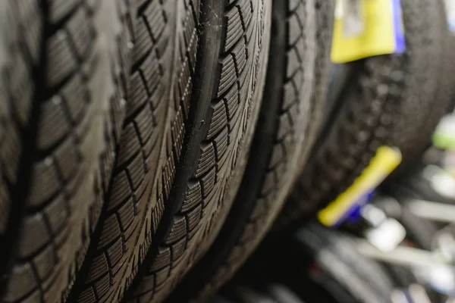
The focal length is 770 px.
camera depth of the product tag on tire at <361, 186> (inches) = 28.8
